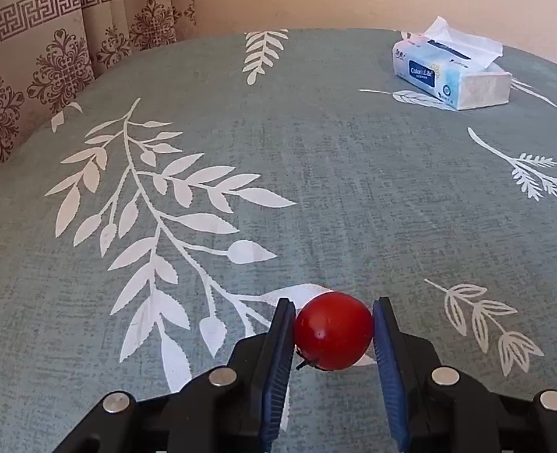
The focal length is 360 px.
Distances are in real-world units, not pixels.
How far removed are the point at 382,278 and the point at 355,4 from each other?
1.078 m

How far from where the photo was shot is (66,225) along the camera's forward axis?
237mm

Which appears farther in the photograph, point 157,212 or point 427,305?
point 157,212

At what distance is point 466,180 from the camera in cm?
24.9

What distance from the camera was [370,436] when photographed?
0.127 m

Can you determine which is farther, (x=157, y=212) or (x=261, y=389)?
(x=157, y=212)

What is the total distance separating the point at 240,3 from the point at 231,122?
883 millimetres

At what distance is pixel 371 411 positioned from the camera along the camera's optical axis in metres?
0.137

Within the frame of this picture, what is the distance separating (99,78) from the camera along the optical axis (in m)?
0.469

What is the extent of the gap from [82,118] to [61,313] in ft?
0.910

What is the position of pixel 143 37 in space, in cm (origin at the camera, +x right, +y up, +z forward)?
(-32.0, 41.5, 68.7)

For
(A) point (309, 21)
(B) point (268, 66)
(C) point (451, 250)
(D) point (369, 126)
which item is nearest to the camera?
(C) point (451, 250)

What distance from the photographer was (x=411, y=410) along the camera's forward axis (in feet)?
0.218

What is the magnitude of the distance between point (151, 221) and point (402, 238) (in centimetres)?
16.7

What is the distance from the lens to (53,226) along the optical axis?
0.236m

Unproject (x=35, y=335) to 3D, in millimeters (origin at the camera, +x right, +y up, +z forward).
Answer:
(-146, -63, 169)

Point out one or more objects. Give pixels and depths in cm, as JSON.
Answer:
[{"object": "red tomato", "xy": [332, 330], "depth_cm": 10.8}]

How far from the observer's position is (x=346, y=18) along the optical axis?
3.269 feet
